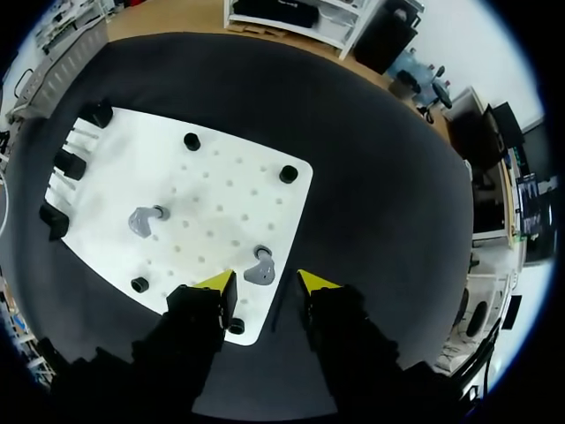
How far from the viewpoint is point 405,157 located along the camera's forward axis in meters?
0.184

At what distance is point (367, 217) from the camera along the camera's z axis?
15.9 centimetres

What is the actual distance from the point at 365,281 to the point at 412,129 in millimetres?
223

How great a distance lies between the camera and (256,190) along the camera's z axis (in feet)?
0.463

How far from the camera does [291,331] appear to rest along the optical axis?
131mm

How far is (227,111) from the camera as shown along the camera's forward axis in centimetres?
15.6

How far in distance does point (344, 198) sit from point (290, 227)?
0.194 ft

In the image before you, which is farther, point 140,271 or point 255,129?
point 255,129

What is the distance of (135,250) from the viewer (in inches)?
4.61

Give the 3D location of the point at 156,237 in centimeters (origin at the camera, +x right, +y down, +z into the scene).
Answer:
(-8.8, 2.4, 12.2)

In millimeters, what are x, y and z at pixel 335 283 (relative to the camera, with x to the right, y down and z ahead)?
(54, 66, 144)

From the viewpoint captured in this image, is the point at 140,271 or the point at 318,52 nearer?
the point at 140,271

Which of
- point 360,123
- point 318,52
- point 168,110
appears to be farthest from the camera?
point 318,52

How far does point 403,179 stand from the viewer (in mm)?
176

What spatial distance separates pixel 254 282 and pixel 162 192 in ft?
0.320

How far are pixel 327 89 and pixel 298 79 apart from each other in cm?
3.6

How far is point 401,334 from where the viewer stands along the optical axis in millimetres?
144

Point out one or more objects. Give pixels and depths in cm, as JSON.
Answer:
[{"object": "grey earbud", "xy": [261, 269], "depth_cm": 10.0}]
